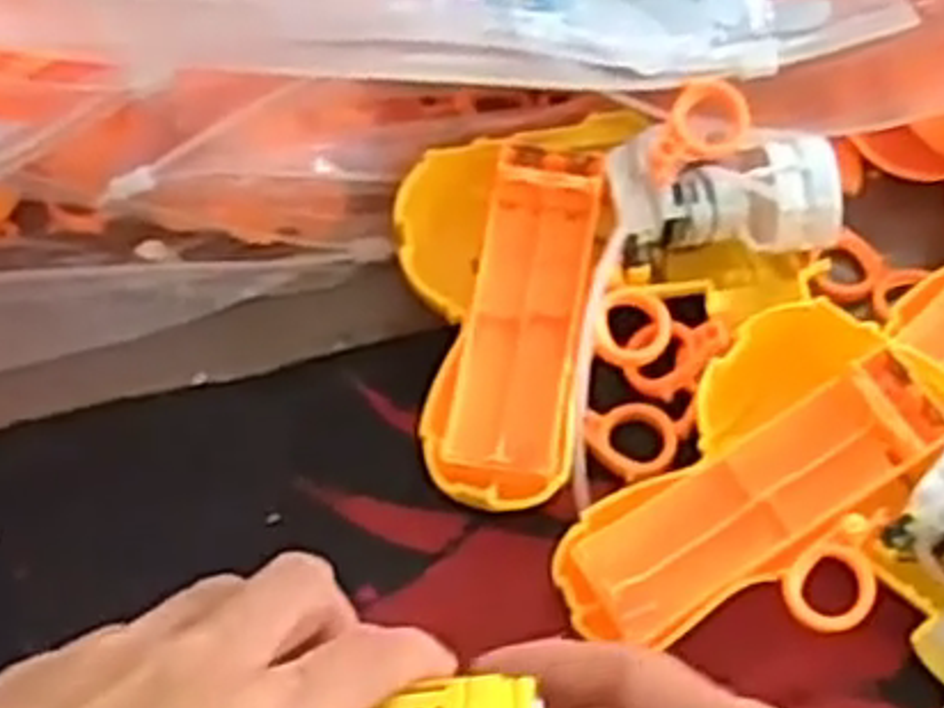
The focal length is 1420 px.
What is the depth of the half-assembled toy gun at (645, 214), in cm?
43.9
